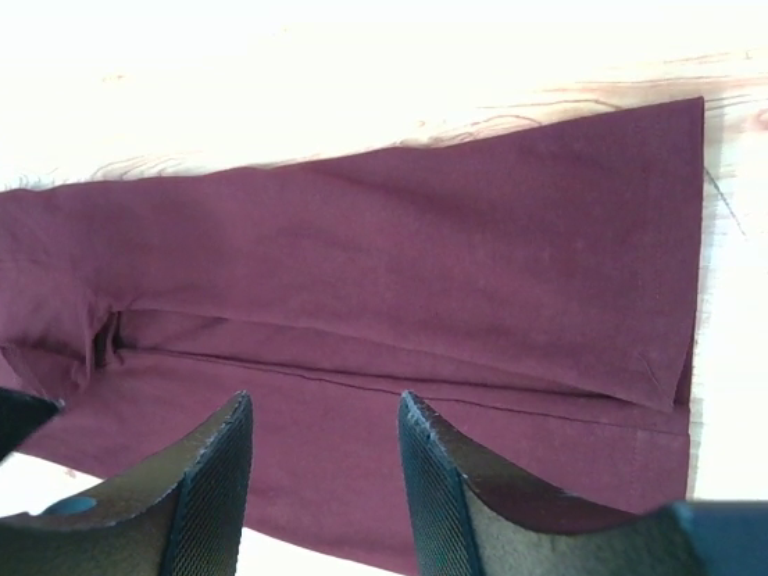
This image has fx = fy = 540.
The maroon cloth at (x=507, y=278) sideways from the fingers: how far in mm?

Laterally, the maroon cloth lies away from the gripper tips by 84 mm to the right.

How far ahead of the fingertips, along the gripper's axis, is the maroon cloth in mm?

To be level with the maroon cloth, the gripper must still advance 100 mm.

